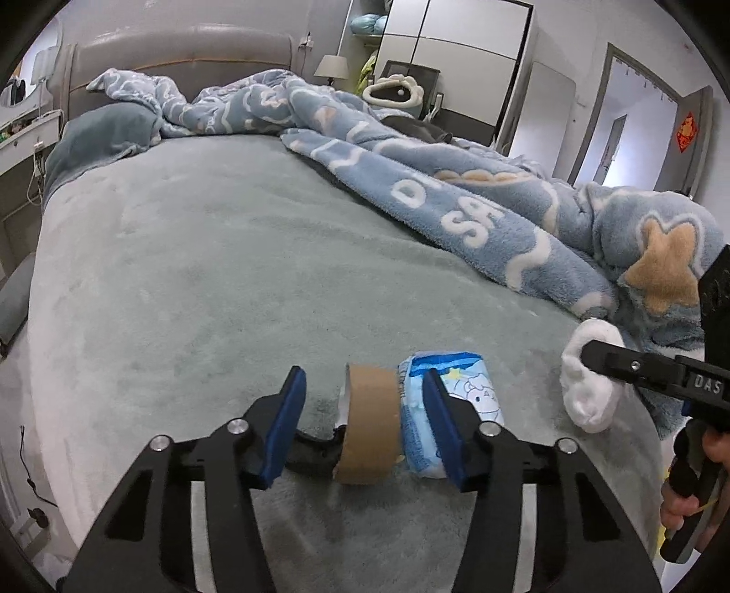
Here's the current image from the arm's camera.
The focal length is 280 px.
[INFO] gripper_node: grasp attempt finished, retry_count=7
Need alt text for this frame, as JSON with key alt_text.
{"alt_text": "Wrist camera view of a black gripper over a bed, with small items on the cover and a rumpled fleece blanket along the far side."}
For this image, is the camera closer to the blue printed packet @ [477, 385] or not, when compared with the point @ [370, 434]?
nope
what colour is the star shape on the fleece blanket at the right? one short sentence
The star shape is tan.
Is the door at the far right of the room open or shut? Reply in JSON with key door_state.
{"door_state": "open"}
Which would the camera see as farther away: the grey-green bed cover @ [205, 274] or the point at [419, 441]?
The grey-green bed cover @ [205, 274].
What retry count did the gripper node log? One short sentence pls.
The gripper node logged a retry count of 7.
